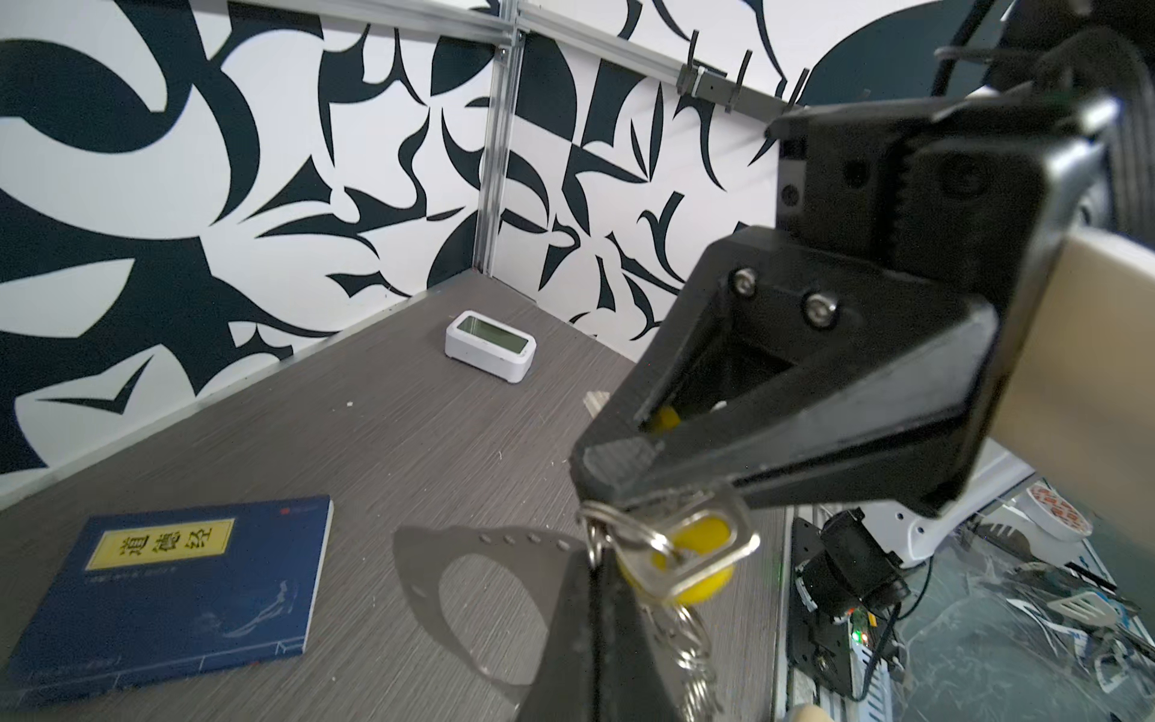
<question>As a diptych made by cutting this image in two, which panel shows the blue book, right or left?
A. right
B. left</question>
<answer>B. left</answer>
<question>Is the blue book closer to the left or right edge of the photo?
A. left
B. right</question>
<answer>A. left</answer>
